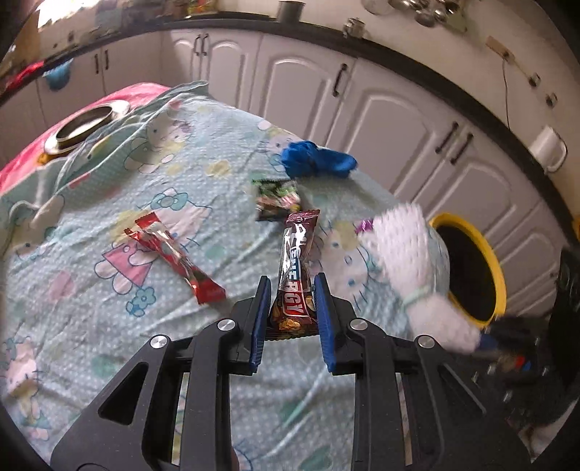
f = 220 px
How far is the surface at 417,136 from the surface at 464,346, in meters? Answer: Somewhere around 0.67 meters.
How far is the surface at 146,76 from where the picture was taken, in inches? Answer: 37 inches.
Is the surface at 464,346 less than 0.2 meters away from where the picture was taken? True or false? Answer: True
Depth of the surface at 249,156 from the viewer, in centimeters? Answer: The surface at 249,156 sits about 27 centimeters away.
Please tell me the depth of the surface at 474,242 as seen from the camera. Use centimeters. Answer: Approximately 40 centimeters.
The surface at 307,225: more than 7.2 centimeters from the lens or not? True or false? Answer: True
